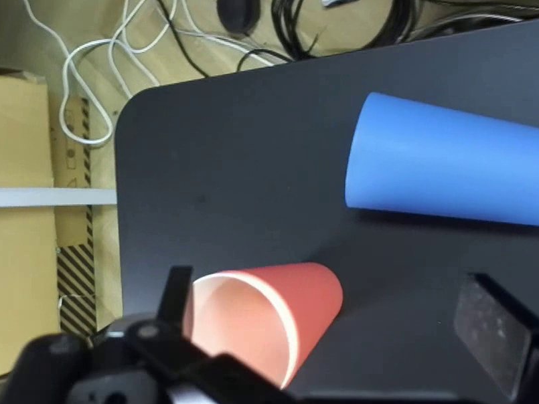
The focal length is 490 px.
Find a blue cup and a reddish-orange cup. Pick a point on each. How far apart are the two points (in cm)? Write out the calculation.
Blue cup: pixel (475, 163), depth ≈ 32.6 cm
Reddish-orange cup: pixel (310, 296), depth ≈ 35.0 cm
Difference in the image plane ≈ 14.0 cm
Depth difference = 35.0 - 32.6 = 2.4 cm
Straight-line distance = sqrt(difference in the image plane^2 + depth difference^2) = sqrt(14.0^2 + 2.4^2) = 14.2 cm
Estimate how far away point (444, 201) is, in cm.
34.3
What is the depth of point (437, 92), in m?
0.39
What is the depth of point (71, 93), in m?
1.59
